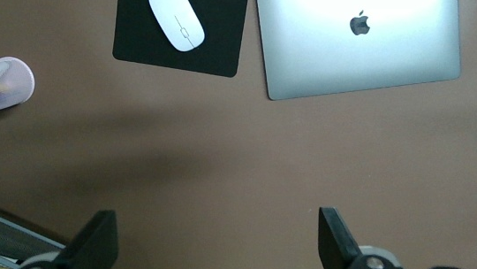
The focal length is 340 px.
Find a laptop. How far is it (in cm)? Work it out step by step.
Position in the image: (360, 20)
Endpoints: (260, 32), (457, 8)
Span in pixels = sqrt((457 - 260)^2 + (32 - 8)^2) = 198 px
Real span: about 30.2 cm
Depth = focal length * real span / span in pixels = 340 * 30.2 / 198 = 51.9 cm
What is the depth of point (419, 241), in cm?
58.5
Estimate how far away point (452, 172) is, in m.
0.564
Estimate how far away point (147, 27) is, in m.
0.552
